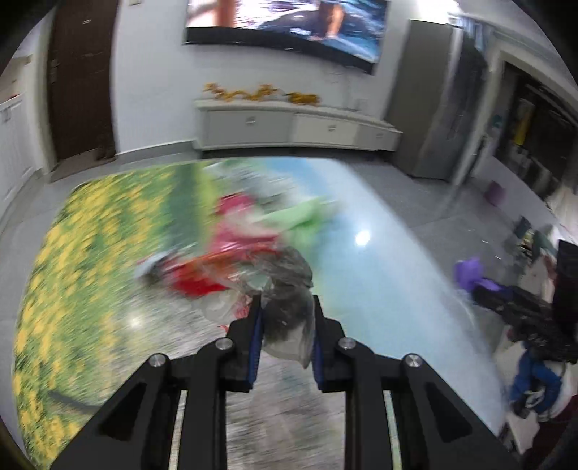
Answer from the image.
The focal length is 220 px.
Give the 3D distance separating the spot at column 356, row 98 and the spot at column 167, row 274. ~212.9 cm
I'd like to know the distance between the spot at column 399, row 152 and the spot at column 434, row 255. Close to 131.4 cm.
I'd like the distance from the camera to the spot at column 369, row 333. Estimated at 18.9 cm.
